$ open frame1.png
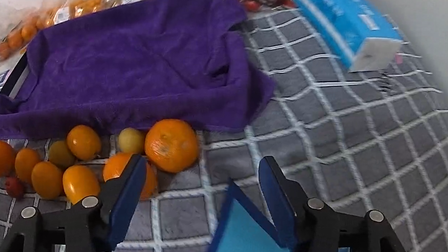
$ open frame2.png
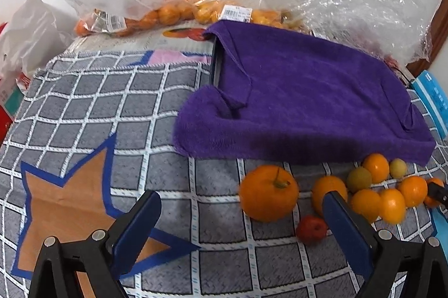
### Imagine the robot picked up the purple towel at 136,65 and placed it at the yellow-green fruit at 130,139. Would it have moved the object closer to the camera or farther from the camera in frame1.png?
closer

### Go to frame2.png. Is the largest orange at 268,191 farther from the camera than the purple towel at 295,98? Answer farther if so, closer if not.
closer

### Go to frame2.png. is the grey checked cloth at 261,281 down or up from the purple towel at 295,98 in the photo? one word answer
down

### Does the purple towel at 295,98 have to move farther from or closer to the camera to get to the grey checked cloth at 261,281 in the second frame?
closer

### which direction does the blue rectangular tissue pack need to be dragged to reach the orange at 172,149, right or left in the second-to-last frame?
left

